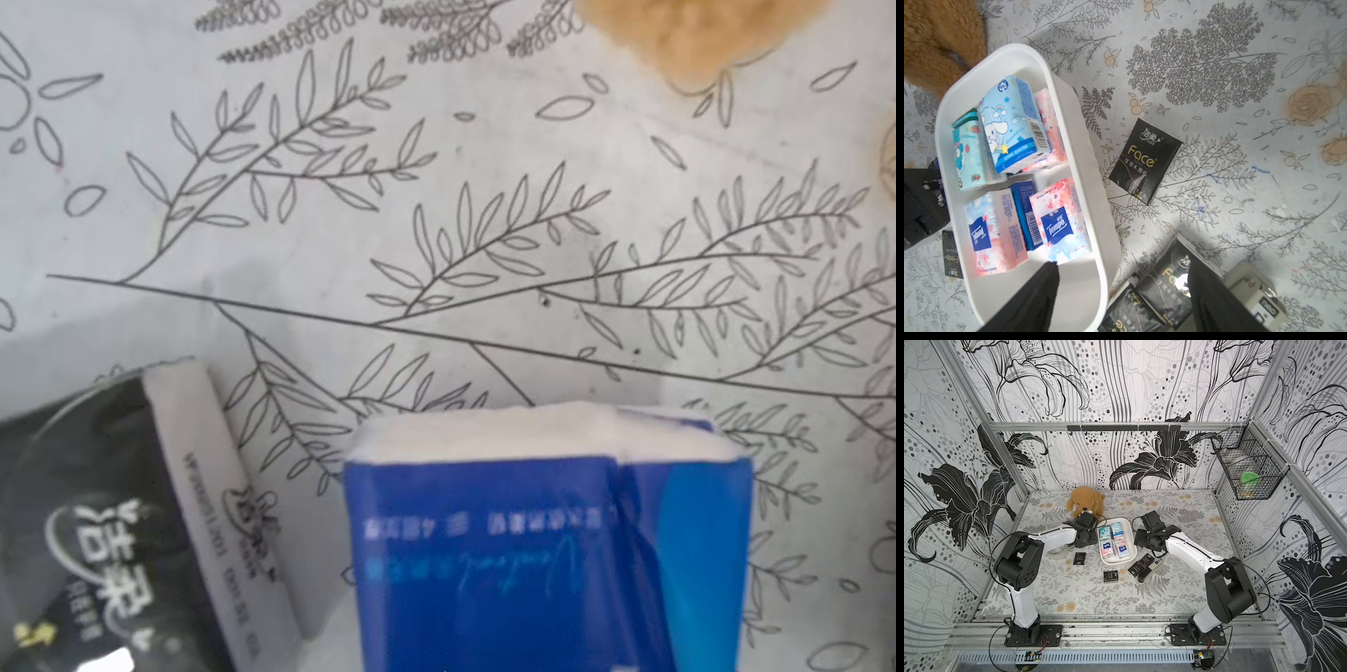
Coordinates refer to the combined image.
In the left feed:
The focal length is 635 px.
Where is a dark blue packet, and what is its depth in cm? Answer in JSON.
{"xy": [544, 578], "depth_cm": 6.4}
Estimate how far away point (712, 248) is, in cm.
10.5
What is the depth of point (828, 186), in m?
0.107
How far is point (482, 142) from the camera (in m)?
0.102
